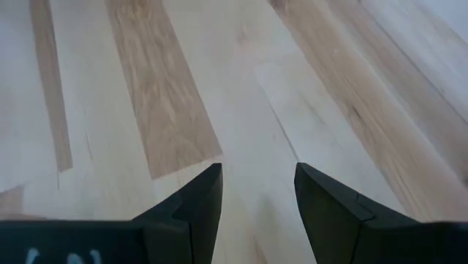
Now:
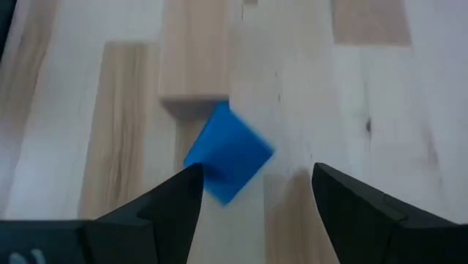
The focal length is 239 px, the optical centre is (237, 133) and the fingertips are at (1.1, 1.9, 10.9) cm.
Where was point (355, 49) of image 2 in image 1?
[172, 176]
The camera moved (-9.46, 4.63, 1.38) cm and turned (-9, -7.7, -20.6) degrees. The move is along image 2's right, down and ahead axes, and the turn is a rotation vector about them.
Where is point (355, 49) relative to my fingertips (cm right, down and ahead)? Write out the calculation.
Match in image 1: (172, 176)
Lens distortion: small
With the camera's turn undone = (172, 176) rotated by (9, 7.7, 20.6) degrees = (201, 119)
Disparity in x = 201 - 355 = -154 px
Pixels from centre = 201 - 237 = -36 px
Depth = (focal length · move right - pixels from centre · move ahead) / disparity = (239 · (-9.46) - (-36) · 1.38) / (-154) = (-2260.94 - (-49.68)) / (-154) = -2211.26 / (-154) = 14.4 cm
Right of the camera = (x - centre x) · depth / focal length = (355 - 237) · 14.4 / 239 = 7.1 cm
Down from the camera = (y - centre y) · depth / focal length = (49 - 133) · 14.4 / 239 = -5.1 cm
Offset = (right, down, depth) - fingertips = (7.1, -5.1, 14.4) - (1.1, 1.9, 10.9) = (6.0, -7.0, 3.5) cm
Would the fingertips close on that exact spot? no
